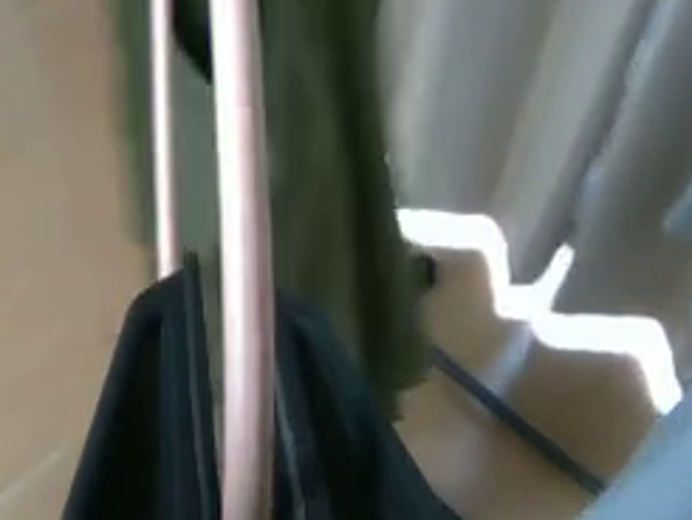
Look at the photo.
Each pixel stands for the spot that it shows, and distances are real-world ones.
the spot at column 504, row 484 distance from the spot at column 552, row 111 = 0.43 metres
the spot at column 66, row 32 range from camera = 1.59 metres
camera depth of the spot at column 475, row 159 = 1.27 metres
